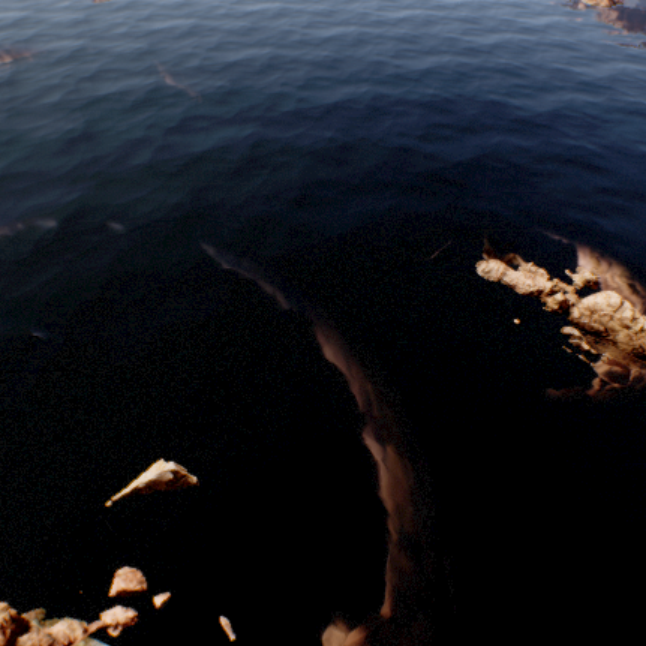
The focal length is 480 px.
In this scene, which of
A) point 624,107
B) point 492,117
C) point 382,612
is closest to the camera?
point 382,612

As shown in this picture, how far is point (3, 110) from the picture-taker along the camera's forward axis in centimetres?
5509

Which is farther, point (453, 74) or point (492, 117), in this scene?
point (453, 74)

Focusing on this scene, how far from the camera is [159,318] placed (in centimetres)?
3327

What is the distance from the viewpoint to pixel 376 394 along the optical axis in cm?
2939

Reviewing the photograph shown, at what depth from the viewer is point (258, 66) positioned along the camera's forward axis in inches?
2678

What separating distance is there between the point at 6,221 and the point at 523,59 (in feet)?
251

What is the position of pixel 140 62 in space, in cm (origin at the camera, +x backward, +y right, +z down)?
(-6753, -2601, -3730)

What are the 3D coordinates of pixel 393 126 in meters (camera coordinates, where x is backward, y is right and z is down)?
(-55.78, 8.41, -23.41)

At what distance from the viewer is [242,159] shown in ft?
161

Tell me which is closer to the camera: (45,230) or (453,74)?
(45,230)

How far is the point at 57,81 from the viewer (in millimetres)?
61423

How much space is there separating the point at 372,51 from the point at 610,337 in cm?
6251

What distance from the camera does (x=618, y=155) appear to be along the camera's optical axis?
52709 mm

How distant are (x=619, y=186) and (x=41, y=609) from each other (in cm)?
5647

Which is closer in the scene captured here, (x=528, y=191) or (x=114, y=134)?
(x=528, y=191)

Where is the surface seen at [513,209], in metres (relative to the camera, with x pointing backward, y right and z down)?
(-44.21, 17.94, -10.79)

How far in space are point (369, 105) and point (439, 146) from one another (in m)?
12.7

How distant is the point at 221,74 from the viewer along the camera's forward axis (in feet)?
215

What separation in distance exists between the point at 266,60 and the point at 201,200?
3838cm

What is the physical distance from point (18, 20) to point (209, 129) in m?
53.7

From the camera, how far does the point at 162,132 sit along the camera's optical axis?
52.6m

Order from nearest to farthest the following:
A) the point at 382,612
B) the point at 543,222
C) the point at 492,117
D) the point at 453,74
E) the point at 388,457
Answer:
the point at 382,612 < the point at 388,457 < the point at 543,222 < the point at 492,117 < the point at 453,74
